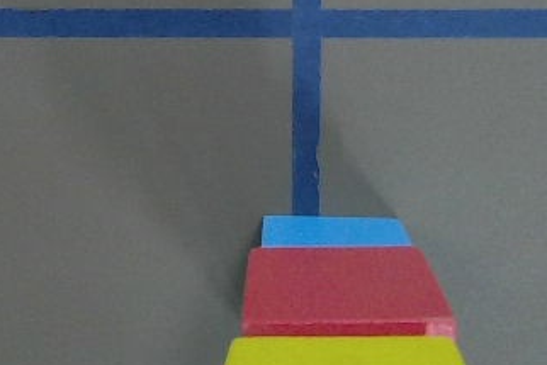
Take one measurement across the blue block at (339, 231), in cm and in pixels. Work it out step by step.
True size ≈ 4.9 cm
Edges: (262, 231), (405, 231)
Size in the image = 405 − 262 = 143 px
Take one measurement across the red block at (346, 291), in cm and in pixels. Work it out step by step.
True size ≈ 5.2 cm
Edges: (245, 289), (444, 293)
Size in the image = √((444 − 245)² + (293 − 289)²) = 199 px
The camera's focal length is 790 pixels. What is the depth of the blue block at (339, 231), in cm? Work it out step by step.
Depth = focal length × true size ÷ size in the image = 790 × 4.9 ÷ 143 = 27.1 cm
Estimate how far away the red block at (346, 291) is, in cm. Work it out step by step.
Depth = focal length × true size ÷ size in the image = 790 × 5.2 ÷ 199 = 20.6 cm
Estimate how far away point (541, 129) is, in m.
0.280
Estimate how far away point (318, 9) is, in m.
0.275
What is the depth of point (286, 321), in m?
0.190
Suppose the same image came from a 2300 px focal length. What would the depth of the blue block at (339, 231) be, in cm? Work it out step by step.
Depth = focal length × true size ÷ size in the image = 2300 × 4.9 ÷ 143 = 78.8 cm
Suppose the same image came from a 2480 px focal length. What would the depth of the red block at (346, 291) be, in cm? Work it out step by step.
Depth = focal length × true size ÷ size in the image = 2480 × 5.2 ÷ 199 = 64.8 cm
